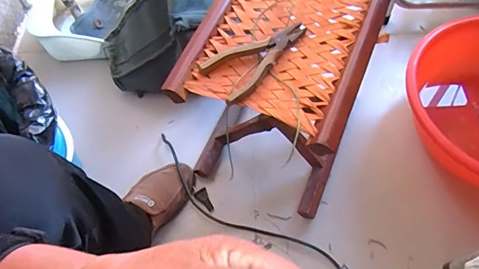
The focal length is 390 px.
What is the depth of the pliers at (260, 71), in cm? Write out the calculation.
Opposite edges: (199, 71), (306, 28)
Physical size across the line of sight ~ 16.5 cm
Size in pixels = sqrt((306 - 199)**2 + (71 - 28)**2) = 115 px
Distance = focal length * physical size / size in pixels = 390 * 16.5 / 115 = 56.0 cm
